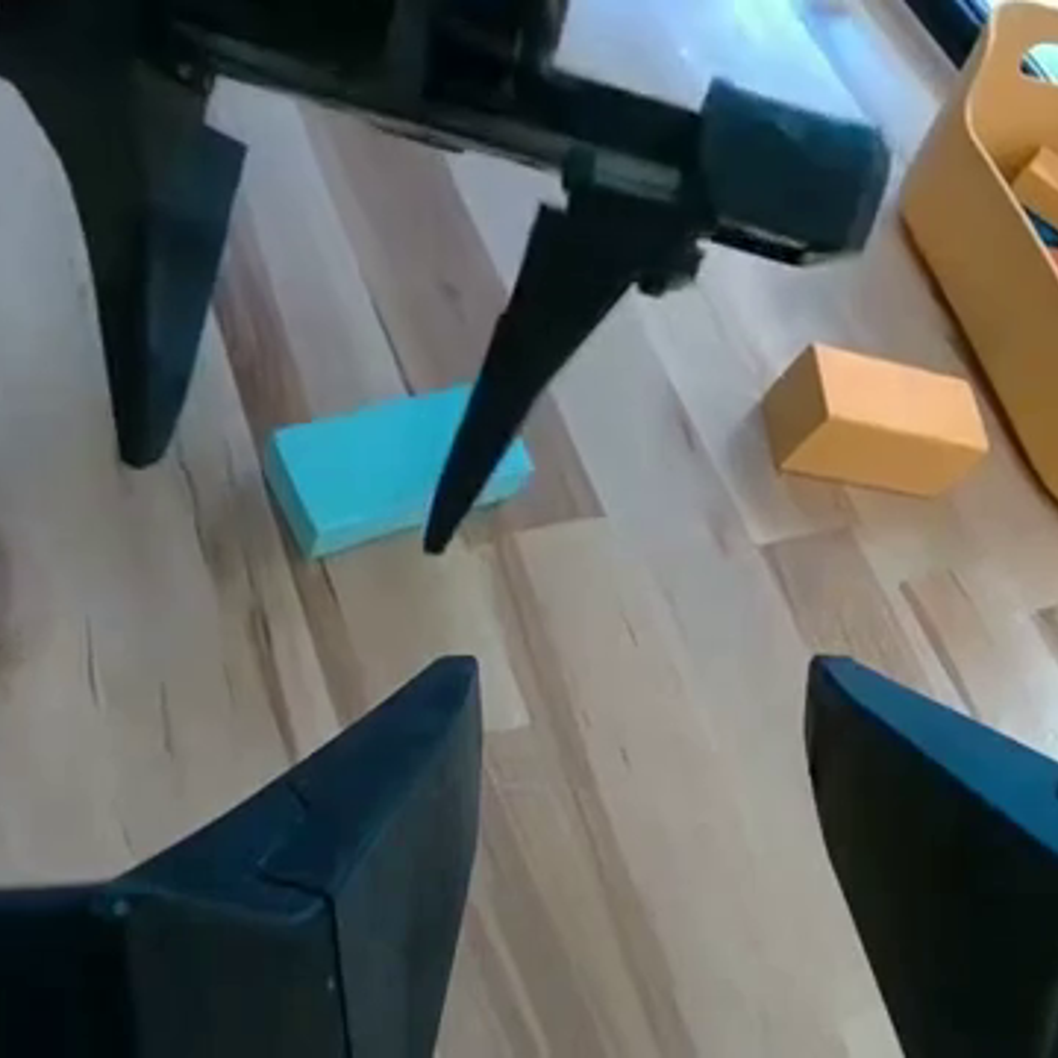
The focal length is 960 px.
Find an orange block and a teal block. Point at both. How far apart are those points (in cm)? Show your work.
Orange block: at (877, 415), depth ≈ 28.5 cm
Teal block: at (395, 477), depth ≈ 22.7 cm
Difference in the image plane ≈ 13.5 cm
Depth difference = 28.5 − 22.7 = 5.8 cm
Total distance = √(difference in the image plane² + depth difference²) = √(13.5² + 5.8²) = 14.7 cm
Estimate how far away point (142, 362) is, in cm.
18.7
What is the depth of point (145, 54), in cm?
16.9
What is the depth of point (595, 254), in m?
0.166
